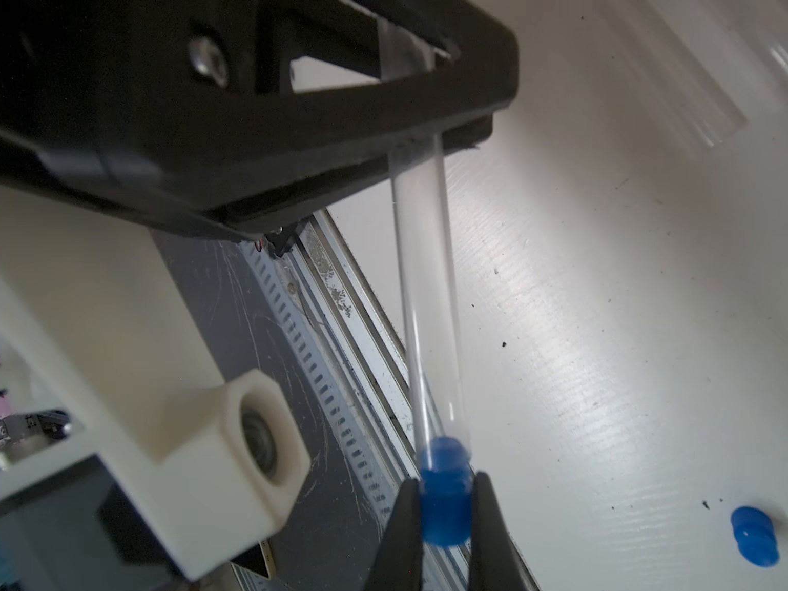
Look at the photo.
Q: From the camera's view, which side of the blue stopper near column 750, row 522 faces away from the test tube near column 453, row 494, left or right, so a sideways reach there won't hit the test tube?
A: right
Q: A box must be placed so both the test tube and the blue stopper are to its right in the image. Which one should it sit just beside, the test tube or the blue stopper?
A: the test tube
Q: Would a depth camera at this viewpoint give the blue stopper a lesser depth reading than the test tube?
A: no
